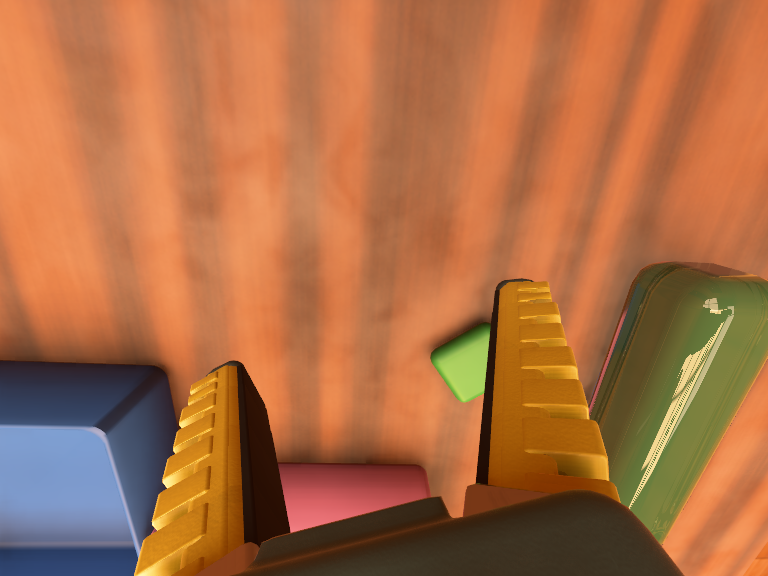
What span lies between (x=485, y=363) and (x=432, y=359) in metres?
0.030

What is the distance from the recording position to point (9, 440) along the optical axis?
0.654 feet

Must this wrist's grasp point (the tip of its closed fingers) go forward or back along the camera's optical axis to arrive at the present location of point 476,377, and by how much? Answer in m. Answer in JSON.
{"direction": "forward", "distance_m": 0.050}

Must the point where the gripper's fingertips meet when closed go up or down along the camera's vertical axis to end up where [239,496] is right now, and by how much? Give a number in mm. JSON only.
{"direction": "down", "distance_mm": 20}

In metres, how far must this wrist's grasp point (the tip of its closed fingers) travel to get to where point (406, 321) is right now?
0.052

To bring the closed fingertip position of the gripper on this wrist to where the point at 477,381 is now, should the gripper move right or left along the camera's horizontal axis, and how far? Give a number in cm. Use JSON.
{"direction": "right", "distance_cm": 5.9}

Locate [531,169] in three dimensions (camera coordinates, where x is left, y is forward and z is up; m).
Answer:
(-0.073, 0.160, 0.059)

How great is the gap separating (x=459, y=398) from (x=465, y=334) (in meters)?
0.042

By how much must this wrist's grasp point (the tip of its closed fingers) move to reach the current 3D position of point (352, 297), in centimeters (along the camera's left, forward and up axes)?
(1.3, 4.2, 2.1)

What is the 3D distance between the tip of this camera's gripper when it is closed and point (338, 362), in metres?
0.064

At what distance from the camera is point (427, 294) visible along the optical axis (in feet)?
0.594

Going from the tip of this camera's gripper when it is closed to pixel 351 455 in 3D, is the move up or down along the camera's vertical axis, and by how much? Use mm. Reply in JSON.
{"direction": "down", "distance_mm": 88}

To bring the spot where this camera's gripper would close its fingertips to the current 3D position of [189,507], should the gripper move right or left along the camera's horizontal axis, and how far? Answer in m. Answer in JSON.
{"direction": "left", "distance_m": 0.039}

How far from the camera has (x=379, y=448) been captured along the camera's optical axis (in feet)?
0.720

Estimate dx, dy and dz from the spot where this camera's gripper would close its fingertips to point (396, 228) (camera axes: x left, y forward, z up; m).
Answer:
(-0.011, 0.029, 0.057)

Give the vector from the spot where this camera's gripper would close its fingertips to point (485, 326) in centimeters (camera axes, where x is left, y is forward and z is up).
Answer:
(-6.1, 4.3, 0.5)

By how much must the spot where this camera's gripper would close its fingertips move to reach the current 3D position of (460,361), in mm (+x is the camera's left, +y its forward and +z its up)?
(-48, 46, -15)

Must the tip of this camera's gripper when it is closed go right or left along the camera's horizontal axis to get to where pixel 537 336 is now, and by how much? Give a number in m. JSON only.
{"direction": "right", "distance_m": 0.046}

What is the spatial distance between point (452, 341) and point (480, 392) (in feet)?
0.122

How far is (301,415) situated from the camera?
8.14 inches
